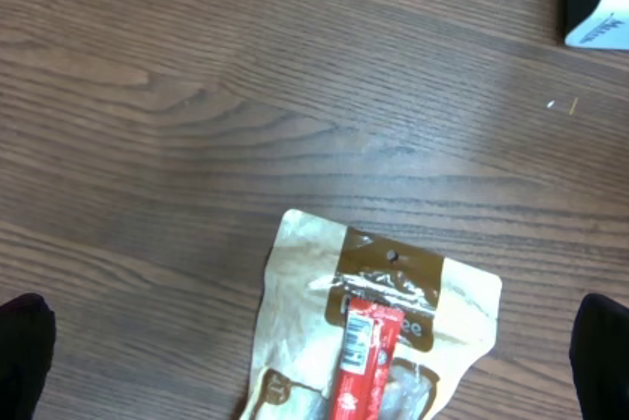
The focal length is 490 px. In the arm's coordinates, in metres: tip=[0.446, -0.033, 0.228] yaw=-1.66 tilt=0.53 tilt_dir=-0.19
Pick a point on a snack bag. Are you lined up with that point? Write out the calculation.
Snack bag: at (335, 263)
Where the gripper would land: (284, 227)
Offset right in the picture: about 0.033 m
Offset up in the picture: about -0.023 m
Picture right, in the arm's axes = (cos(yaw), sin(yaw)) = (cos(-1.66), sin(-1.66)) = (-0.089, -0.996)
Picture up, in the arm's axes = (-sin(yaw), cos(yaw)) = (0.996, -0.089)
Move = offset right * picture right + offset up * picture up = 0.033 * (-0.089, -0.996) + (-0.023) * (0.996, -0.089) = (-0.026, -0.031) m
New position = tip + move = (0.446, -0.033) + (-0.026, -0.031) = (0.420, -0.064) m
Length of the move = sqrt((-0.026)^2 + (-0.031)^2) = 0.040 m
Lined up (within 0.02 m)? 0.040 >= 0.02, so no
